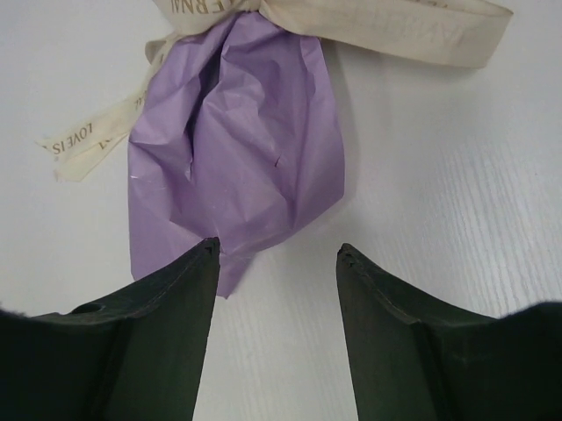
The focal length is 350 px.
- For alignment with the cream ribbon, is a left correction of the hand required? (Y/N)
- N.
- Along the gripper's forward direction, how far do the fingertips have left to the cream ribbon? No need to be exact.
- 0.09 m.
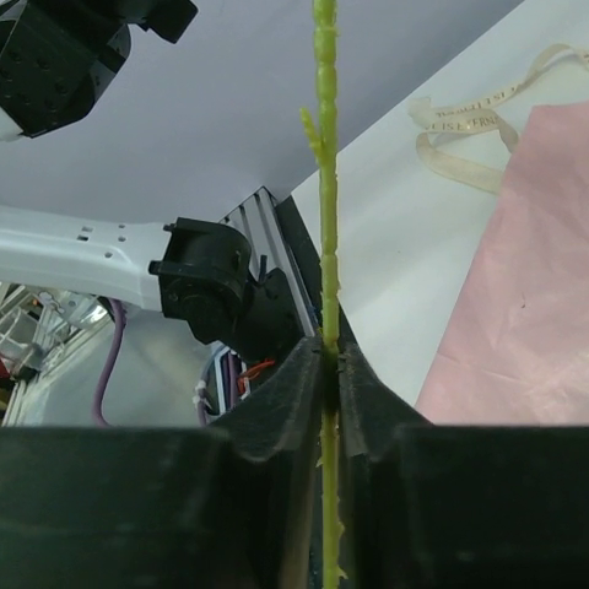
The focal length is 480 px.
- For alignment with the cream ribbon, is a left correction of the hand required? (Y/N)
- N.
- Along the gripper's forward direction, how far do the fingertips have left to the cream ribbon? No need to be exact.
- 0.38 m.
